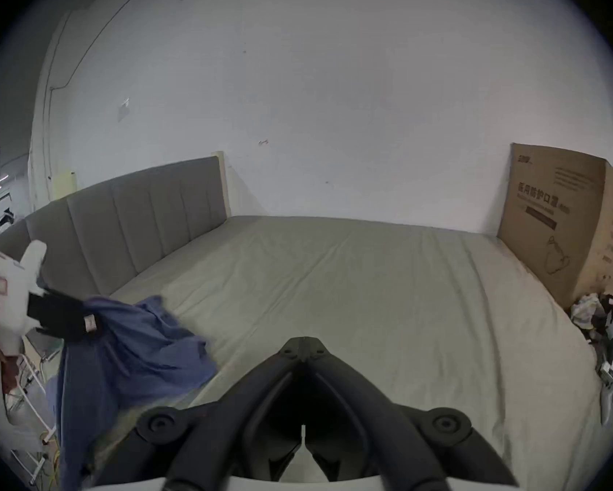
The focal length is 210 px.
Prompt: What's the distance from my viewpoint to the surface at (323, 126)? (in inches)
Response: 32.9 in

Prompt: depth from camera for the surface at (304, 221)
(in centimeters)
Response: 96.5 cm

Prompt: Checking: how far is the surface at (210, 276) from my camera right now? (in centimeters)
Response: 55.7 cm

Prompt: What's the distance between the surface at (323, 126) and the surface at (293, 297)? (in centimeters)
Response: 76.1 cm

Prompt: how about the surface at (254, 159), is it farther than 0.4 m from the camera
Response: Yes

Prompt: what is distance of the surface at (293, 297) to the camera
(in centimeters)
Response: 46.9 cm

